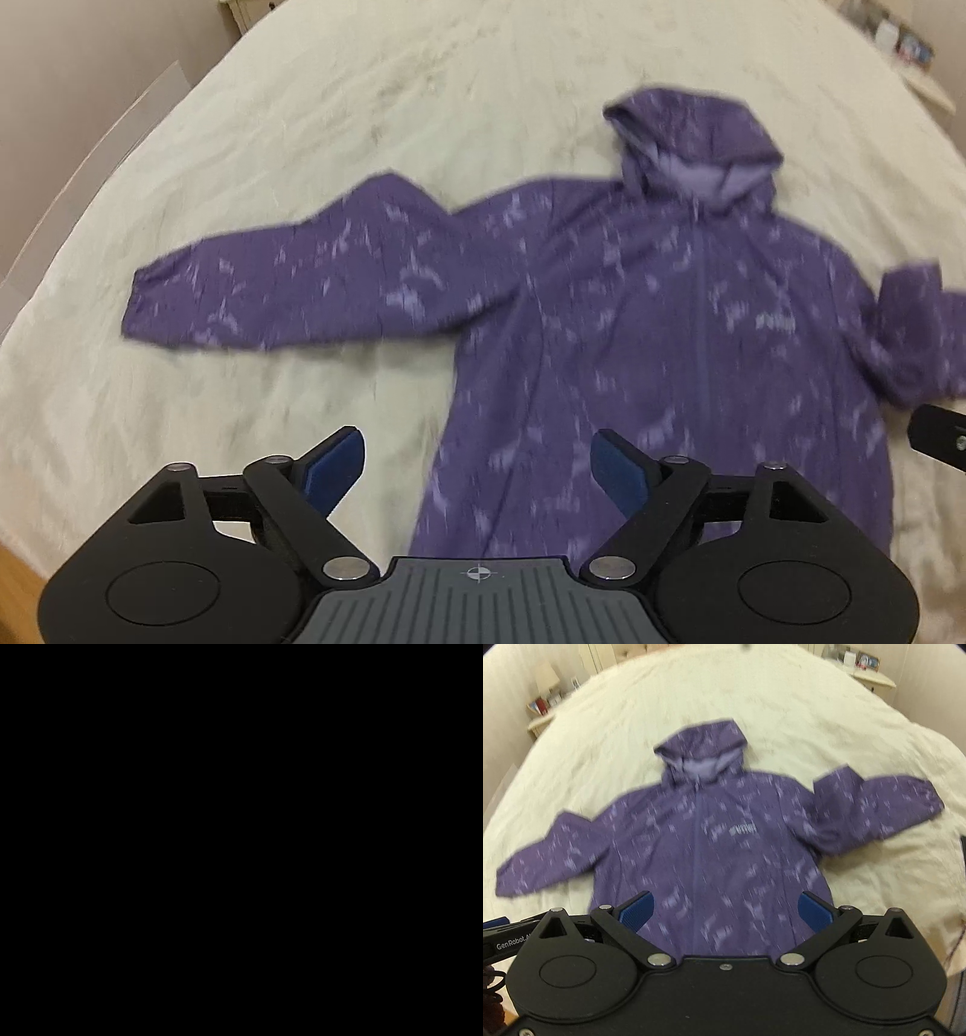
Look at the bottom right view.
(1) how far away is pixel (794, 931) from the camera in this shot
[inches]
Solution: 11.8 in
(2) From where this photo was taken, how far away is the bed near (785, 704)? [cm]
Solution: 61.9 cm
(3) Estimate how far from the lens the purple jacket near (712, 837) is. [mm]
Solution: 393 mm
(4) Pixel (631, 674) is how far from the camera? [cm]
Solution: 85.1 cm
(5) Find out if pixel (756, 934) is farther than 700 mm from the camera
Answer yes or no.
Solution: no
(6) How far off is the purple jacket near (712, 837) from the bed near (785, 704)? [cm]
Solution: 55.2 cm
